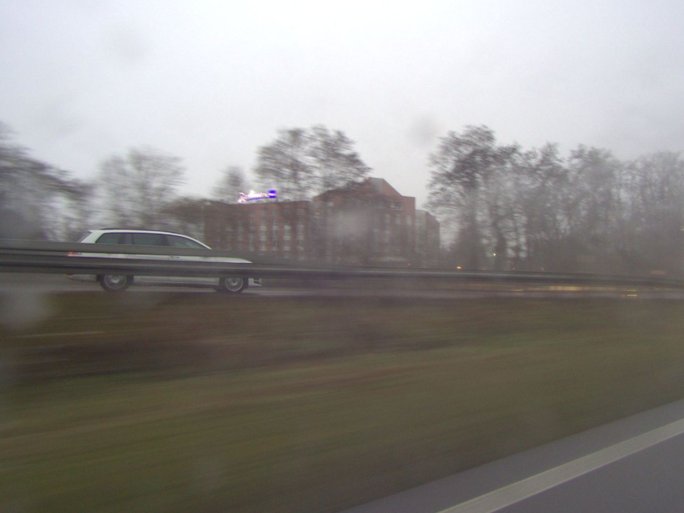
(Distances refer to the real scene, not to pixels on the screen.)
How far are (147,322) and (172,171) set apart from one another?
41.6m

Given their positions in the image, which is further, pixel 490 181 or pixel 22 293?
pixel 490 181

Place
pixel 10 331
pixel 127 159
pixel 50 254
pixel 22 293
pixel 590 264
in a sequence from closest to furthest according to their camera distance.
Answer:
pixel 10 331 < pixel 22 293 < pixel 50 254 < pixel 590 264 < pixel 127 159

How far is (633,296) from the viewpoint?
14.0 meters

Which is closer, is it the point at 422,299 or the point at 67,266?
the point at 67,266

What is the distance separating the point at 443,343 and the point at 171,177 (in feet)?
138

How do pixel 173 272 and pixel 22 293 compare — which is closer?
pixel 22 293

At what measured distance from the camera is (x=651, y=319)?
12.2m

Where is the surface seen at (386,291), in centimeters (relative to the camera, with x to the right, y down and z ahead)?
(102, 78, 973)

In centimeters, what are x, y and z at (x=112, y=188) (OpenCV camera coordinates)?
(-2356, -673, 4363)

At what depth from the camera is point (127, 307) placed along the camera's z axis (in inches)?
279

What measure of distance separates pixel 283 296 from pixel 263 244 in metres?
1.07

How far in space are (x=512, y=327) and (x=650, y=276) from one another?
8852mm

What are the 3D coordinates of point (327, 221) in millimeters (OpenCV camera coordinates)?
(-1702, -3916, 49265)

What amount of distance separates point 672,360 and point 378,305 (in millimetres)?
5153

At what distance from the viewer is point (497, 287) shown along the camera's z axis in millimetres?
11423

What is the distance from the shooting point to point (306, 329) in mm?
7623

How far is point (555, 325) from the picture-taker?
10278 millimetres

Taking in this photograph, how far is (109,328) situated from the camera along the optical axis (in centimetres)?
635

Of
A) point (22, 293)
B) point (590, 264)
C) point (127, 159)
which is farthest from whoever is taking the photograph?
point (127, 159)

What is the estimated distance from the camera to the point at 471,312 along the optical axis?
997 centimetres

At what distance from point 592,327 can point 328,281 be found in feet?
22.2

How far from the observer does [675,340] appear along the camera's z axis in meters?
8.49
